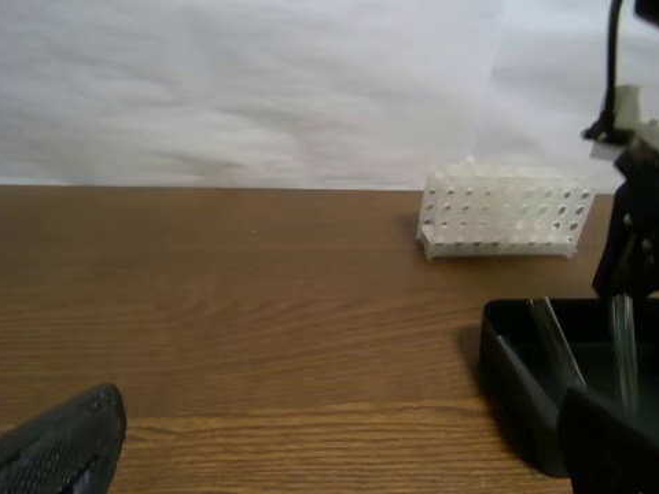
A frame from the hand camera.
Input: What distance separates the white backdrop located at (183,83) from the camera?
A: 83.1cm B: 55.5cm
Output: B
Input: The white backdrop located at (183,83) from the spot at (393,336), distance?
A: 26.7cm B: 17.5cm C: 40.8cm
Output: C
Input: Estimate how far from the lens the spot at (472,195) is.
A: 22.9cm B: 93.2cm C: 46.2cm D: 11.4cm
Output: C
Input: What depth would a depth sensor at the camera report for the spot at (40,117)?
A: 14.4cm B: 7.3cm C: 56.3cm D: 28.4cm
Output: C
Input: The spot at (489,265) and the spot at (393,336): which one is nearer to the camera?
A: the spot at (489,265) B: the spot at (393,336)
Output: B
